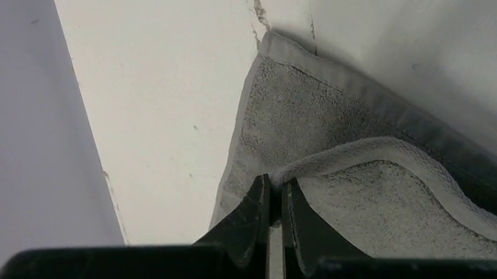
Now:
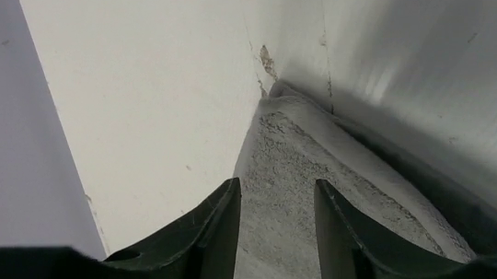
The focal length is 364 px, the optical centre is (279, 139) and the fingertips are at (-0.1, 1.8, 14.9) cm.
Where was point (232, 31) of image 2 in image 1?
out of view
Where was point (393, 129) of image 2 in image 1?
[365, 64]
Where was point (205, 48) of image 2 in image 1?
[208, 6]
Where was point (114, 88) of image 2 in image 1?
[130, 56]
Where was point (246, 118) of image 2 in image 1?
[243, 69]
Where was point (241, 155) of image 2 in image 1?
[241, 105]
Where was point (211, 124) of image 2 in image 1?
[214, 80]
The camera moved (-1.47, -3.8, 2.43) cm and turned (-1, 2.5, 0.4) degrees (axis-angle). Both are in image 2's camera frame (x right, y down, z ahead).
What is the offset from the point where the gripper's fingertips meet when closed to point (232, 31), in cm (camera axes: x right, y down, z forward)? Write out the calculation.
Same point in image 1: out of view, so can't triangulate
Depth ≈ 18.5 cm
Right of the camera = (x - centre x) * depth / focal length = (232 - 279) * 18.5 / 364 = -2.4 cm
Down from the camera = (y - centre y) * depth / focal length = (31 - 139) * 18.5 / 364 = -5.5 cm
Offset = (right, down, depth) - fingertips = (-2.4, -5.5, 18.5) - (-0.1, 1.8, 14.9) = (-2.3, -7.3, 3.6) cm
Between the fingers? no
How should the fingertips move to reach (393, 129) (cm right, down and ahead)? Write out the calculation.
Same point in image 1: (365, 64)
Lens distortion: small
With the camera's turn undone = (365, 64) rotated by (1, -2.5, -0.4) degrees = (348, 58)
Disparity in y = 58 - 129 = -71 px
Pixels from centre = 58 - 139 = -81 px
Depth = (focal length * move down - pixels from centre * move ahead) / disparity = (364 * (-3.8) - (-81) * 2.43) / (-71) = (-1383.2 - (-196.83)) / (-71) = -1186.37 / (-71) = 16.7 cm
Right of the camera = (x - centre x) * depth / focal length = (393 - 279) * 16.7 / 364 = 5.2 cm
Down from the camera = (y - centre y) * depth / focal length = (129 - 139) * 16.7 / 364 = -0.5 cm
Offset = (right, down, depth) - fingertips = (5.2, -0.5, 16.7) - (-0.1, 1.8, 14.9) = (5.3, -2.3, 1.8) cm
Between the fingers? no
